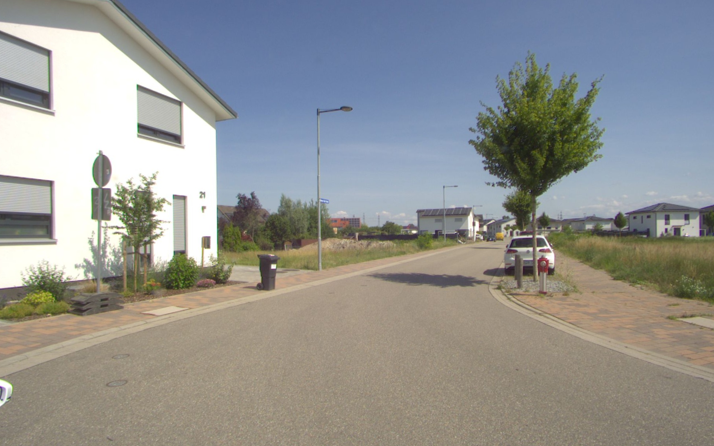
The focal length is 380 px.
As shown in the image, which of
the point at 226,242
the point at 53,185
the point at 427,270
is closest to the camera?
the point at 53,185

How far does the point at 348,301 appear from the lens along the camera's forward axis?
357 inches

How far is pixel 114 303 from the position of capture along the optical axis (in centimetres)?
749

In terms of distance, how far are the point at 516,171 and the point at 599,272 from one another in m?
6.42

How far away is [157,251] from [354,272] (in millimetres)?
7129

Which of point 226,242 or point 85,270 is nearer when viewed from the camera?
point 85,270

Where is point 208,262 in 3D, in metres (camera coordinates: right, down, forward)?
(-5.35, 1.39, 13.77)

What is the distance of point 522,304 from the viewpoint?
8987mm

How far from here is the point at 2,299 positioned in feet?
24.1

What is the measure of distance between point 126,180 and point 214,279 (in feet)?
12.1

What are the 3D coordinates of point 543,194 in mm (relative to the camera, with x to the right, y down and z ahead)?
(5721, -848, 11931)

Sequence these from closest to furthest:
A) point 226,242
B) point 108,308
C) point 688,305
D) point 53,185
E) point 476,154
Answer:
point 108,308 < point 688,305 < point 53,185 < point 476,154 < point 226,242

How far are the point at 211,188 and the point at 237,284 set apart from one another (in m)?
4.42

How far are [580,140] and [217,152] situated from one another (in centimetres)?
1194

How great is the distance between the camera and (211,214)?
14001 mm

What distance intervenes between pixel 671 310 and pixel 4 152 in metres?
14.4

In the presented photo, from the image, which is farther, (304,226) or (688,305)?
(304,226)

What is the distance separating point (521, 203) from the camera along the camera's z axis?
37849 mm

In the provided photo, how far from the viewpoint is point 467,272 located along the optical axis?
16.3 m

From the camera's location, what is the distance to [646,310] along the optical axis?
7.80m

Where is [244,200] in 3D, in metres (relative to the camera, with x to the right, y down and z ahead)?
(-16.82, -3.20, 57.34)

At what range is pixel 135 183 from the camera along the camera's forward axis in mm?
11222

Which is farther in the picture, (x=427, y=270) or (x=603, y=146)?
(x=427, y=270)
